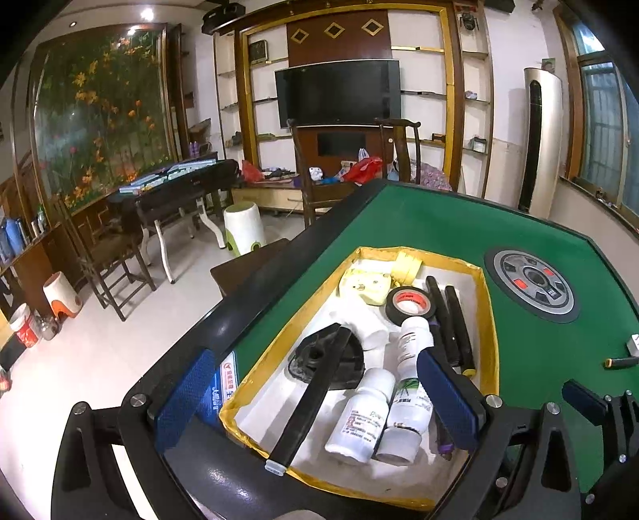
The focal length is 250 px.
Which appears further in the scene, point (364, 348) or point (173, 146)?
point (173, 146)

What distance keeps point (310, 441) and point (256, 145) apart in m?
3.114

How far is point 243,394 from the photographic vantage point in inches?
6.91

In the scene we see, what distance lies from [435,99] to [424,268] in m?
2.268

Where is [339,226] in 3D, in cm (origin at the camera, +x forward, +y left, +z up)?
(49.3, -4.9, 10.0)

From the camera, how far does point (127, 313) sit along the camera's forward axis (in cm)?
140.0

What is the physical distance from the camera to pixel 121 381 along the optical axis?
952 millimetres

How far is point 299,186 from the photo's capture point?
2297mm

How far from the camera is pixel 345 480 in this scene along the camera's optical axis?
0.134 metres

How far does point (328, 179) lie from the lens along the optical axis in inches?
90.44

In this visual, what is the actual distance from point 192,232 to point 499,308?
2.664m

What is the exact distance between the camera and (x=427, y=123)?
178.4cm

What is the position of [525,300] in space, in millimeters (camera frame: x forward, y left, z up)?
(276, -329, -38)

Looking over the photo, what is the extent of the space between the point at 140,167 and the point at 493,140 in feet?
12.741

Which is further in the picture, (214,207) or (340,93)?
(214,207)

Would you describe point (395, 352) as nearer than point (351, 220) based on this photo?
Yes

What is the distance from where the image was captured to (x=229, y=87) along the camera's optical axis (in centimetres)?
225.7
